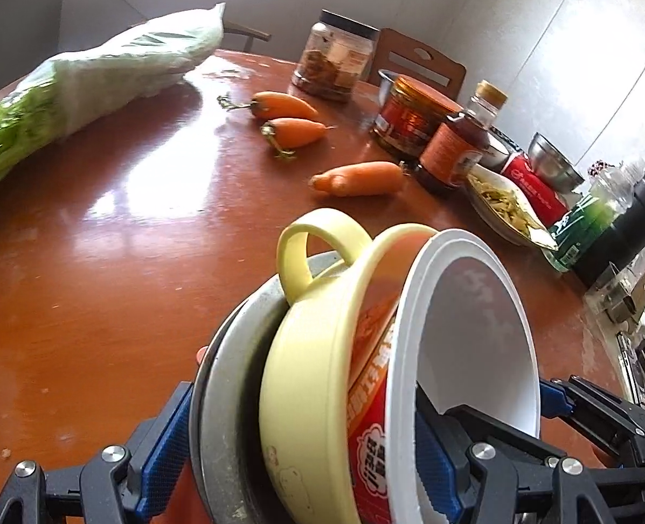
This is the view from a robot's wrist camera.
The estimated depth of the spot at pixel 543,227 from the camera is 42.2 cm.
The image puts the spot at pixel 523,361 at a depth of 11.6 cm.
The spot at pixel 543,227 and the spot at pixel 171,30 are 56.5 cm apart.
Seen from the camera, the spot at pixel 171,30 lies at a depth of 28.8 cm.
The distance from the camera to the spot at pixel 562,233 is 39.9 cm.
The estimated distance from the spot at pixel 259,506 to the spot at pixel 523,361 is 11.5 cm.
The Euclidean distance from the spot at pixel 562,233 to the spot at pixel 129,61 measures 56.9 cm.
